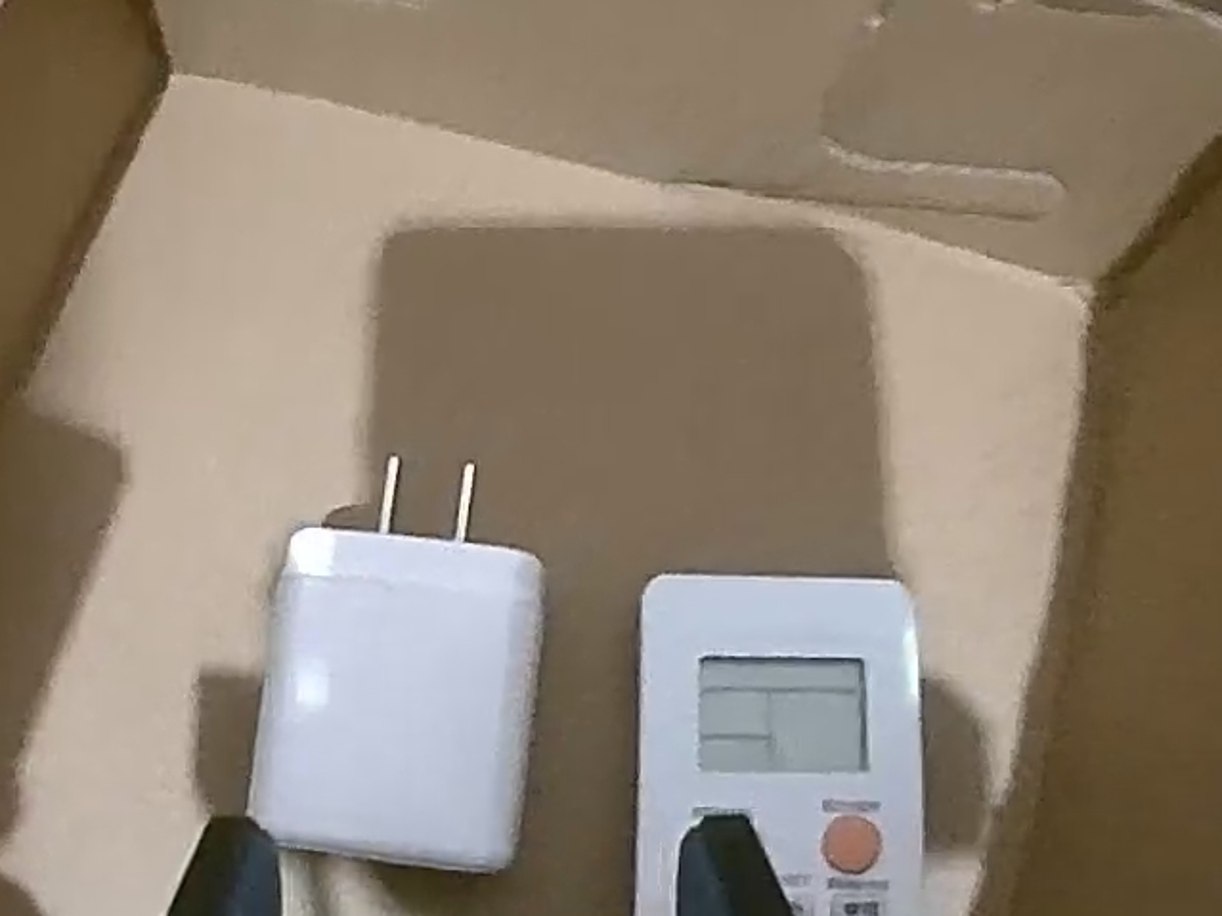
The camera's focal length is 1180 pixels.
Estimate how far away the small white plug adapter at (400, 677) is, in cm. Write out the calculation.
True size ≈ 4.9 cm
Edge pixels: (378, 859), (418, 538)
Size in pixels = sqrt((418 - 378)^2 + (859 - 538)^2) = 323 px
Distance = focal length * true size / size in pixels = 1180 * 4.9 / 323 = 17.9 cm
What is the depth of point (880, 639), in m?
0.185
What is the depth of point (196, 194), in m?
0.233
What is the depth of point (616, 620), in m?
0.203
